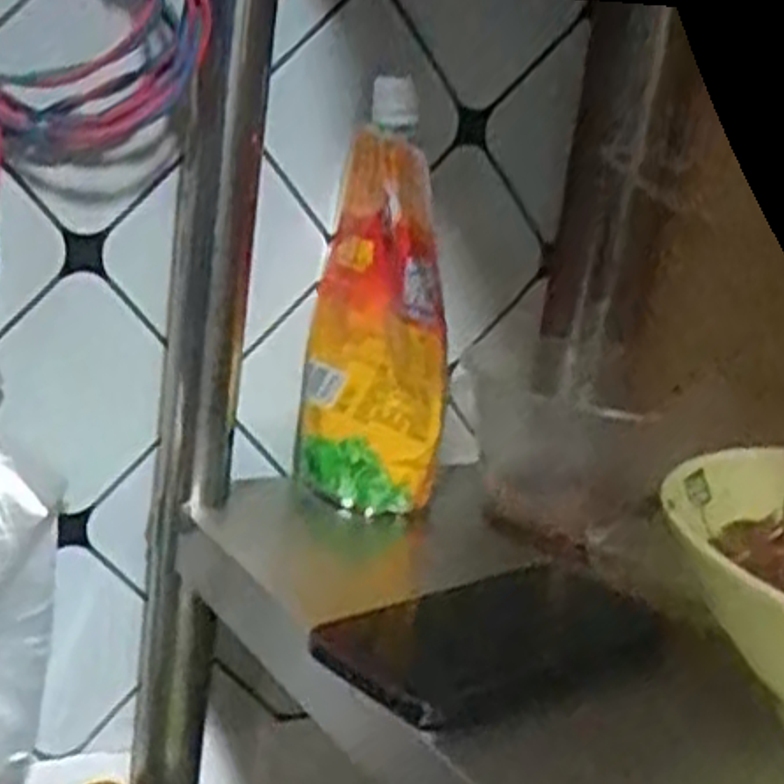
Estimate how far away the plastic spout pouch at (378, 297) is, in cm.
61.9
